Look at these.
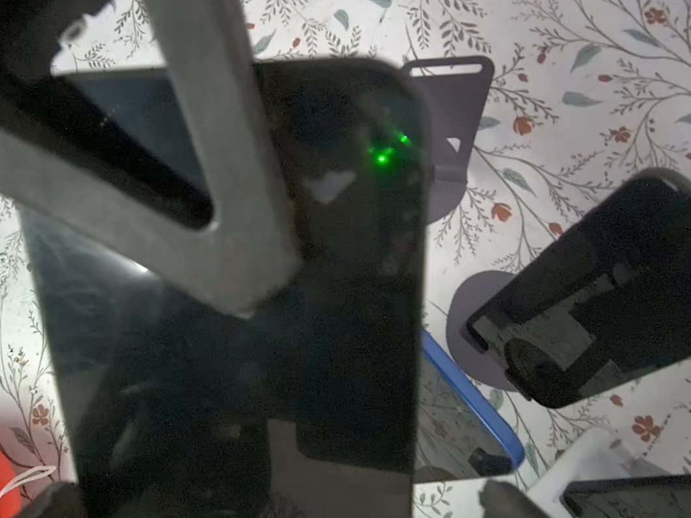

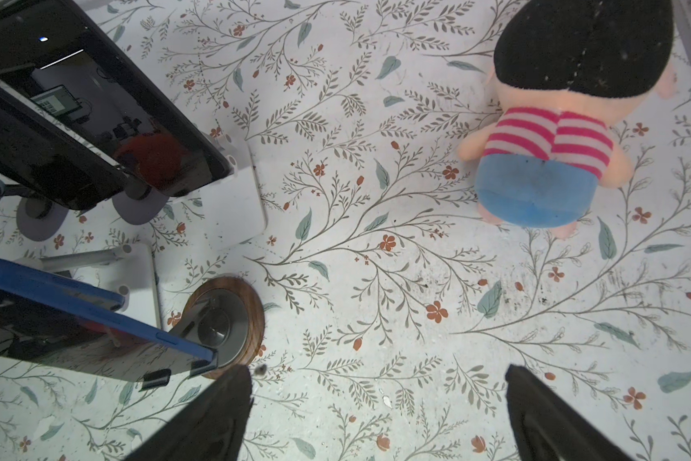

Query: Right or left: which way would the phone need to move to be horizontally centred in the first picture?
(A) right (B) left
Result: (B) left
